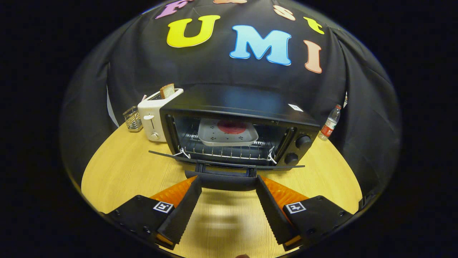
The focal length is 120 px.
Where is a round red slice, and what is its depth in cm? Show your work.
Pixel: (233, 127)
Edges: (217, 126), (246, 128)
Apparent span = sqrt((246 - 217)^2 + (128 - 126)^2) = 29 px
True span: about 7.4 cm
Distance = focal length * true span / apparent span = 120 * 7.4 / 29 = 30.6 cm
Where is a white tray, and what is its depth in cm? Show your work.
Pixel: (213, 137)
Edges: (198, 131), (258, 136)
Apparent span = sqrt((258 - 198)^2 + (136 - 131)^2) = 60 px
True span: about 14.3 cm
Distance = focal length * true span / apparent span = 120 * 14.3 / 60 = 28.6 cm
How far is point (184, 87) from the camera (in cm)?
58.8
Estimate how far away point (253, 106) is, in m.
0.196
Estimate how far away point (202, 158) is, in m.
0.239
